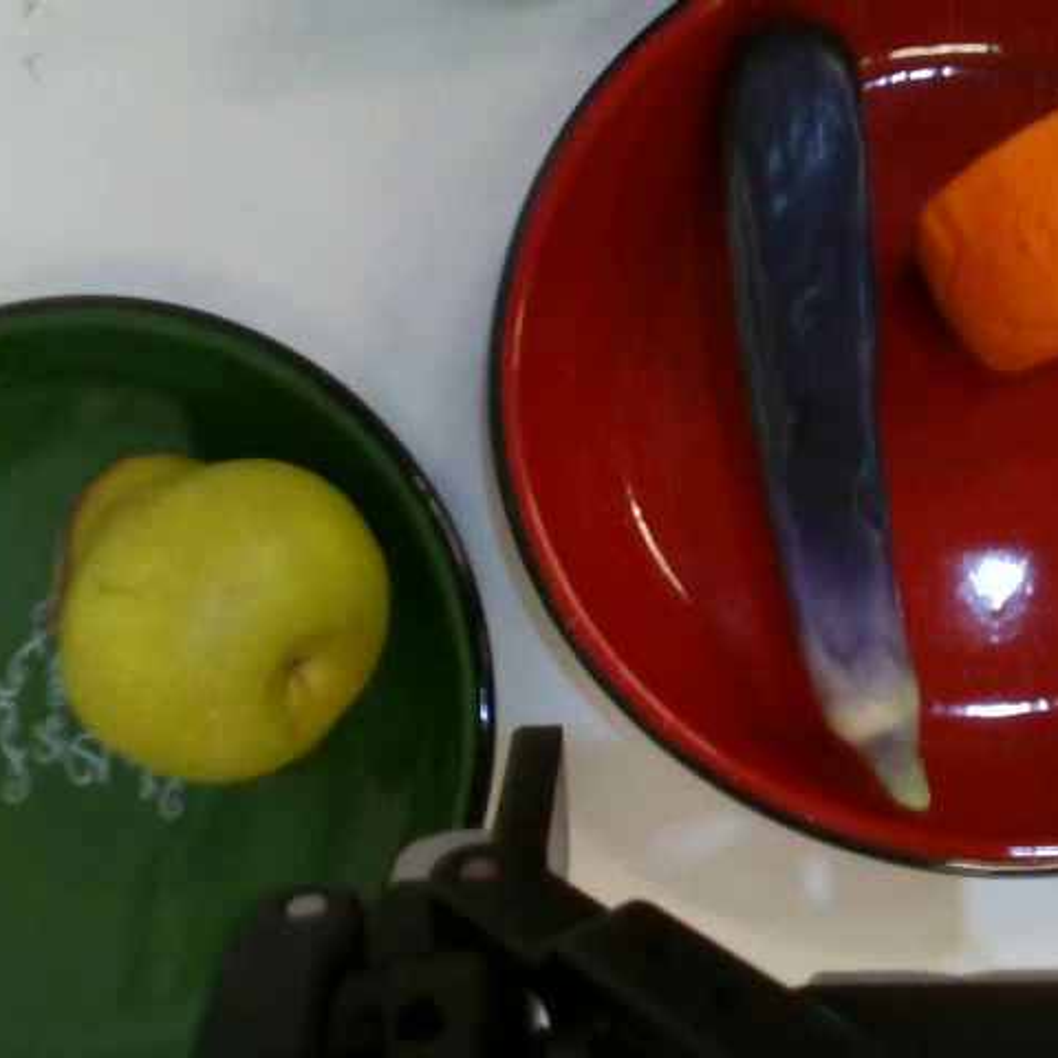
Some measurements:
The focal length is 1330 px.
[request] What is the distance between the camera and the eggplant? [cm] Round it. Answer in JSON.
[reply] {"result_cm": 33}
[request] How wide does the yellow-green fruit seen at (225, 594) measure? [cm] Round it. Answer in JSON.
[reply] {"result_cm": 7}
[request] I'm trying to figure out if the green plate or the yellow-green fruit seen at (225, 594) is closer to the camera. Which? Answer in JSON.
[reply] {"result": "yellow-green fruit"}
